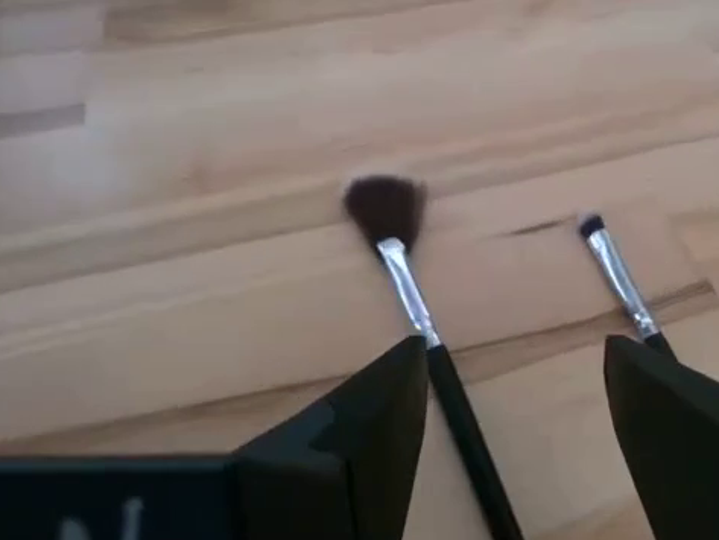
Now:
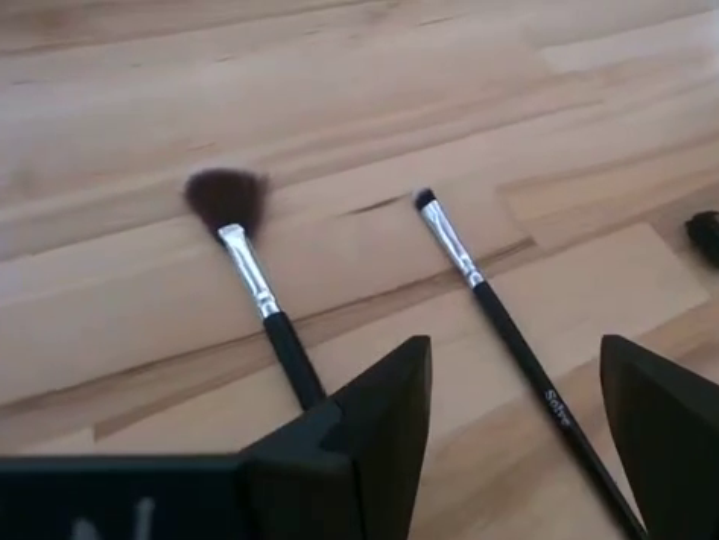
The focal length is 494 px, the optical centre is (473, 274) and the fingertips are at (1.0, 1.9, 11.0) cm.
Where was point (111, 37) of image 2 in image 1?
[272, 23]
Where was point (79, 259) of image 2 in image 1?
[244, 261]
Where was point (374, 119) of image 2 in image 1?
[536, 126]
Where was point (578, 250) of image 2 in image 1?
out of view
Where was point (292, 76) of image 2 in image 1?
[450, 73]
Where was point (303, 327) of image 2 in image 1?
[461, 360]
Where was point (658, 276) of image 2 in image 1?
out of view
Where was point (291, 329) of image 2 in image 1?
[450, 362]
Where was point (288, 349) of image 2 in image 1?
[446, 385]
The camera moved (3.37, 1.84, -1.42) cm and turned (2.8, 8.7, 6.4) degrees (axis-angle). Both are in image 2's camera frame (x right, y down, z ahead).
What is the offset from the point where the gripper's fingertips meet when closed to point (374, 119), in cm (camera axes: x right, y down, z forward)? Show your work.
In image 1: (536, 126)
Lens distortion: small
Without the rotation = (536, 126) rotated by (-2.8, -8.7, -6.4) degrees = (445, 151)
Shift in x = 445 - 374 = 71 px
Pixels from centre = 445 - 473 = -28 px
Depth = (focal length × move right - pixels from centre × move ahead) / shift = (494 × 3.37 - (-28) × (-1.42)) / 71 = (1664.78 - 39.76) / 71 = 1625.02 / 71 = 22.9 cm
Right of the camera = (x - centre x) × depth / focal length = (374 - 473) × 22.9 / 494 = -4.6 cm
Down from the camera = (y - centre y) × depth / focal length = (119 - 274) × 22.9 / 494 = -7.2 cm
Offset = (right, down, depth) - fingertips = (-4.6, -7.2, 22.9) - (1.0, 1.9, 11.0) = (-5.6, -9.1, 11.9) cm
Would the fingertips close on that exact spot? no
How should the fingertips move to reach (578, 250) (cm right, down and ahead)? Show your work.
In image 1: out of view, so can't triangulate
Estimated depth ≈ 20.0 cm
Right of the camera = (x - centre x) × depth / focal length = (578 - 473) × 20.0 / 494 = 4.3 cm
Down from the camera = (y - centre y) × depth / focal length = (250 - 274) × 20.0 / 494 = -1.0 cm
Offset = (right, down, depth) - fingertips = (4.3, -1.0, 20.0) - (1.0, 1.9, 11.0) = (3.3, -2.9, 9.0) cm
Would the fingertips close on that exact spot? no
